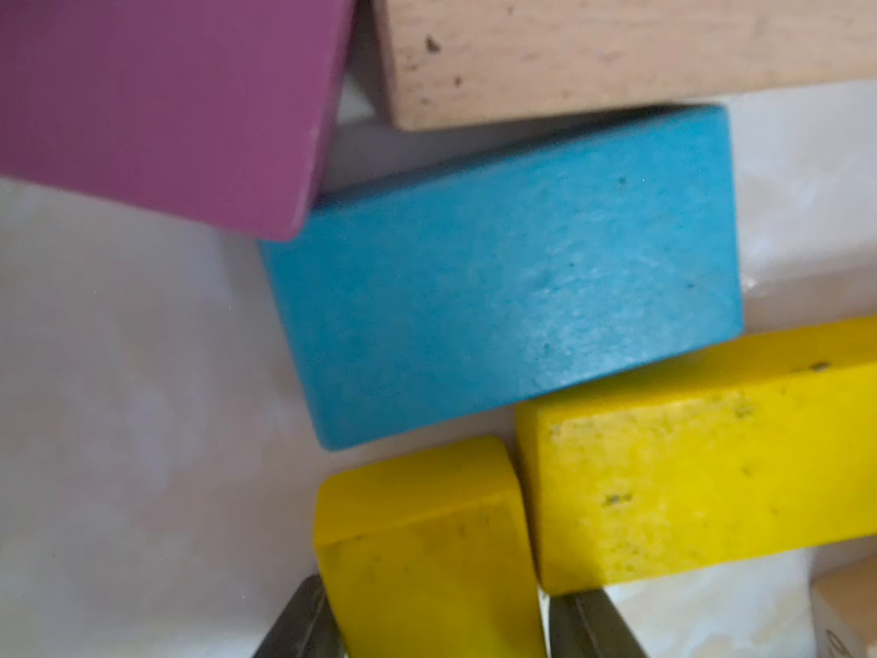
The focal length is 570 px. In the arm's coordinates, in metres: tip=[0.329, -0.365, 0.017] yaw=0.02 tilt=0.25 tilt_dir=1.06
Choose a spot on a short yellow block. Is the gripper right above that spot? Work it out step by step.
Short yellow block: at (432, 572)
Spot straight below the gripper: (442, 607)
Gap right in the image ~ -0.003 m
Gap up in the image ~ 0.016 m
Image right, in the arm's axes = (cos(yaw), sin(yaw)) = (cos(0.02), sin(0.02)) = (1.000, 0.020)
Image up, in the arm's axes = (-sin(yaw), cos(yaw)) = (-0.020, 1.000)
Move = gap right * image right + gap up * image up = -0.003 * (1.000, 0.020) + 0.016 * (-0.020, 1.000) = (-0.003, 0.016) m
Target = tip + move = (0.329, -0.365) + (-0.003, 0.016) = (0.326, -0.349) m
Distance to move = sqrt((-0.003)**2 + 0.016**2) = 0.016 m
Lined up (within 0.02 m)? 0.016 < 0.02, so yes
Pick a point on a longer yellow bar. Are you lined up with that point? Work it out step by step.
Longer yellow bar: at (809, 432)
Spot straight below the gripper: (442, 607)
Gap right in the image ~ 0.054 m
Gap up in the image ~ 0.031 m
Image right, in the arm's axes = (cos(yaw), sin(yaw)) = (cos(0.02), sin(0.02)) = (1.000, 0.020)
Image up, in the arm's axes = (-sin(yaw), cos(yaw)) = (-0.020, 1.000)
Move = gap right * image right + gap up * image up = 0.054 * (1.000, 0.020) + 0.031 * (-0.020, 1.000) = (0.053, 0.032) m
Target = tip + move = (0.329, -0.365) + (0.053, 0.032) = (0.382, -0.333) m
Distance to move = sqrt(0.053**2 + 0.032**2) = 0.062 m
Lined up (within 0.02 m)? 0.062 >= 0.02, so no
